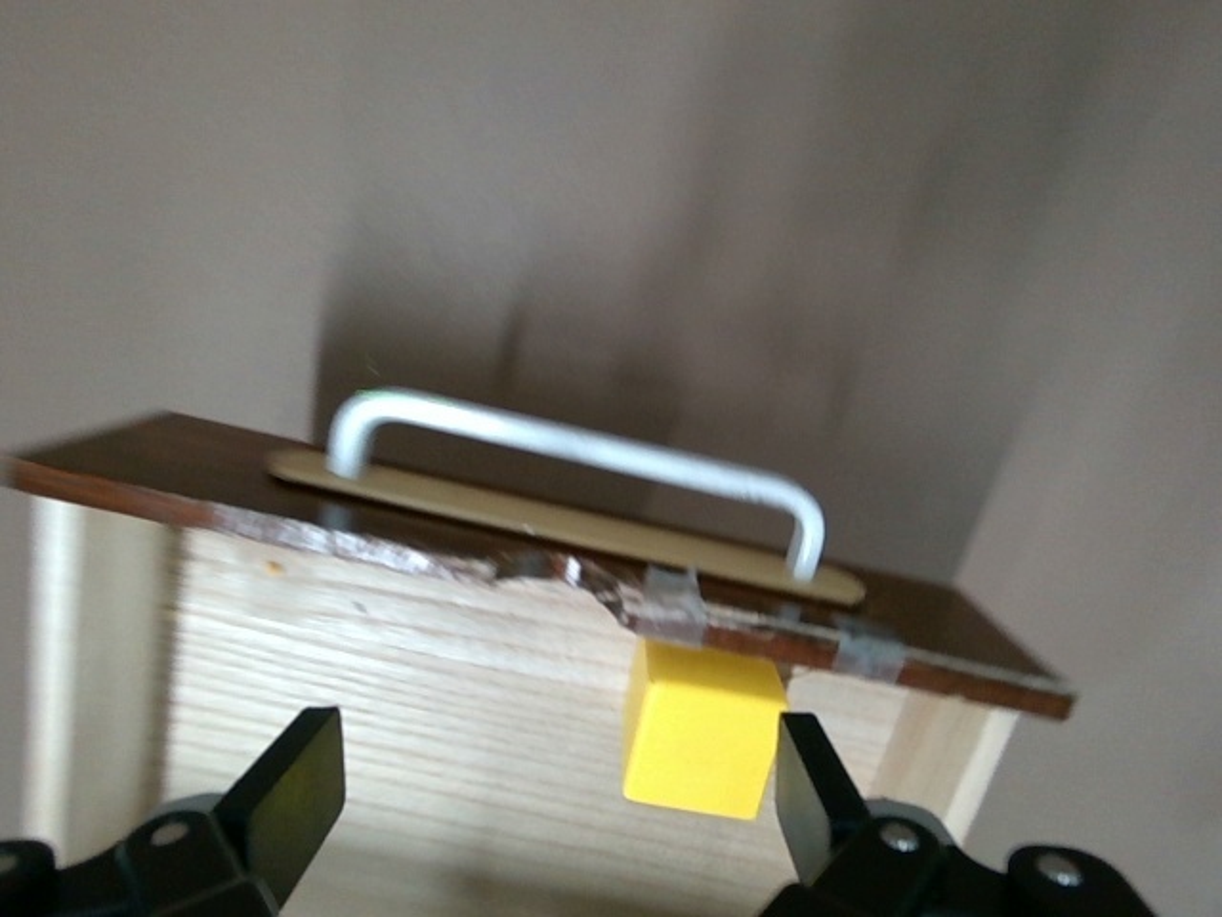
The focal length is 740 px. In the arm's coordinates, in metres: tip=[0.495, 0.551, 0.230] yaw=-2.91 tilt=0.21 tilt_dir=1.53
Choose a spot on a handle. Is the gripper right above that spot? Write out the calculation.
Handle: at (384, 405)
Where the gripper would land: (592, 575)
Offset right in the picture ~ -0.066 m
Offset up in the picture ~ 0.052 m
Picture right, in the arm's axes = (cos(yaw), sin(yaw)) = (cos(-2.91), sin(-2.91)) = (-0.973, -0.230)
Picture up, in the arm's axes = (-sin(yaw), cos(yaw)) = (0.230, -0.973)
Move = offset right * picture right + offset up * picture up = -0.066 * (-0.973, -0.230) + 0.052 * (0.230, -0.973) = (0.076, -0.035) m
Target = tip + move = (0.495, 0.551) + (0.076, -0.035) = (0.571, 0.516) m
Distance to move = sqrt(0.076**2 + (-0.035)**2) = 0.084 m
Lined up (within 0.02 m)? 0.084 >= 0.02, so no
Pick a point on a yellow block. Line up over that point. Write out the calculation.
Yellow block: at (701, 715)
Where the gripper would land: (592, 575)
Offset right in the picture ~ 0.036 m
Offset up in the picture ~ -0.052 m
Picture right, in the arm's axes = (cos(yaw), sin(yaw)) = (cos(-2.91), sin(-2.91)) = (-0.973, -0.230)
Picture up, in the arm's axes = (-sin(yaw), cos(yaw)) = (0.230, -0.973)
Move = offset right * picture right + offset up * picture up = 0.036 * (-0.973, -0.230) + (-0.052) * (0.230, -0.973) = (-0.047, 0.042) m
Target = tip + move = (0.495, 0.551) + (-0.047, 0.042) = (0.448, 0.593) m
Distance to move = sqrt((-0.047)**2 + 0.042**2) = 0.063 m
Lined up before the move (within 0.02 m)? 0.063 >= 0.02, so no
